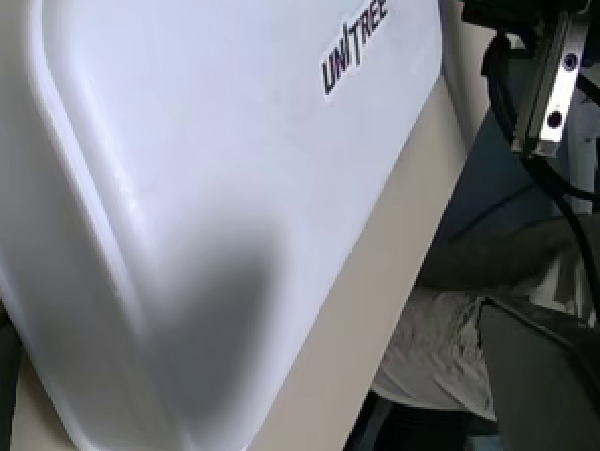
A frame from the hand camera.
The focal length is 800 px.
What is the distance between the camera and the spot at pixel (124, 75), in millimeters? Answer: 107
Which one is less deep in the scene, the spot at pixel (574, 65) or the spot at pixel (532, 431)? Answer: spot at pixel (532, 431)
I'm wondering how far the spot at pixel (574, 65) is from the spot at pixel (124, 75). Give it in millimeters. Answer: 234
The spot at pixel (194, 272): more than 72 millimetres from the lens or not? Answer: yes
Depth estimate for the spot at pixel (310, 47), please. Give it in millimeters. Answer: 164
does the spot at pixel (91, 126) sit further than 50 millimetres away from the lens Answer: yes
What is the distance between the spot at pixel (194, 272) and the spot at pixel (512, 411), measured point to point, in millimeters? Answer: 51
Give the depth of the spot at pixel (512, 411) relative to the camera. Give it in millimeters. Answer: 118
